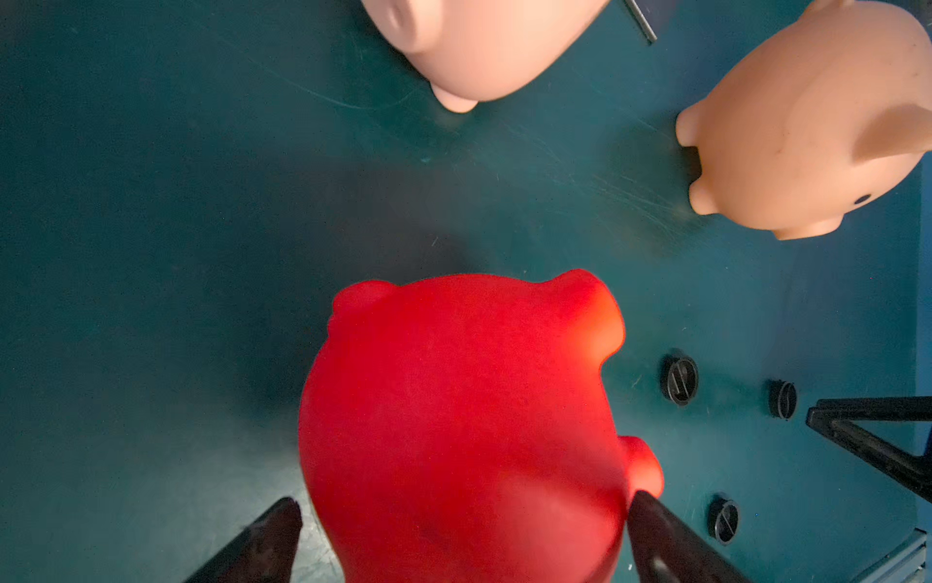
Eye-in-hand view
Which way is the pink pig at pixel (810, 130), left or right of the gripper jaws?
Right.

Fingertips to the red piggy bank at pixel (474, 474), what's the distance?
Roughly 2.3cm.

How far should the fingers shift up or down, in the wrist frame, to be in line with the pink pig at pixel (810, 130)?
8.6cm up.

